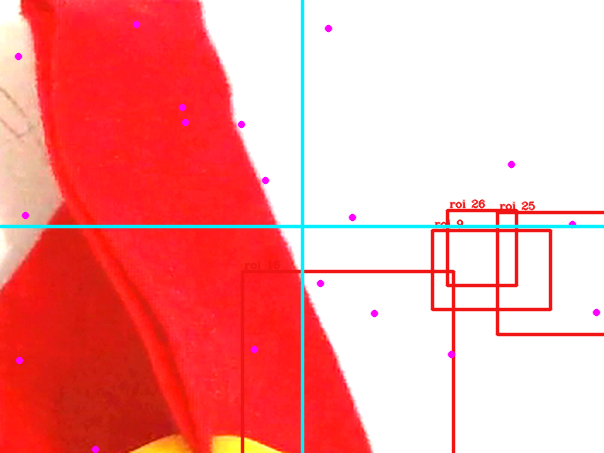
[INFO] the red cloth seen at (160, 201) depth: 12 cm.
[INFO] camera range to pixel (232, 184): 13 cm.
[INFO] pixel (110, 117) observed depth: 11 cm.
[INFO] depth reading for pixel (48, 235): 12 cm.
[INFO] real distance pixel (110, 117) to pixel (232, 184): 3 cm.
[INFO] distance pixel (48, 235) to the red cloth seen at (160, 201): 2 cm.
